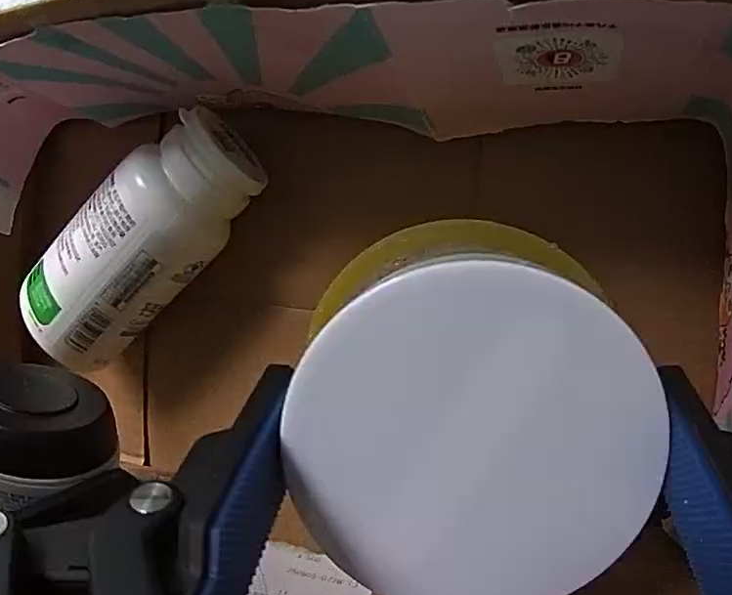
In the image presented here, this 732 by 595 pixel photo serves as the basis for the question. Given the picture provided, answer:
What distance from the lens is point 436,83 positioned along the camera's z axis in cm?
15.0

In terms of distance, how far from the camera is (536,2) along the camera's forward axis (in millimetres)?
105

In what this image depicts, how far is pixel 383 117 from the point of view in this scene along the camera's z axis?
0.623ft

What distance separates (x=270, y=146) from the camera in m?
0.22

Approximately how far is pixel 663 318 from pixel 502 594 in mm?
111

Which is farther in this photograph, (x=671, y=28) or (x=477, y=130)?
(x=477, y=130)

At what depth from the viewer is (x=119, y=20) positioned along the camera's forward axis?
13.8cm

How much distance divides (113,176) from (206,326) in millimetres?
70

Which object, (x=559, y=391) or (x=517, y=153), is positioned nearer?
(x=559, y=391)

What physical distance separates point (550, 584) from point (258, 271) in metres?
0.16

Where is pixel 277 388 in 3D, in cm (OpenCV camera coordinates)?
(-1.7, 1.7, 11.1)

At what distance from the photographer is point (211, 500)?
0.276ft

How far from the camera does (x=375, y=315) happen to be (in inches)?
3.80

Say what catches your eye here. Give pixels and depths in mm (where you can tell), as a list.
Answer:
- yellow tape roll [461, 237]
- white lid [473, 437]: 96 mm

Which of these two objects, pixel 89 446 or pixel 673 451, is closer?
pixel 673 451

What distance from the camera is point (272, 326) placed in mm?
225

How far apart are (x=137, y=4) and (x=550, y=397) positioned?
131 mm

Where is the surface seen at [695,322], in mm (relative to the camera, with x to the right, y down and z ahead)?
(102, 10, 168)
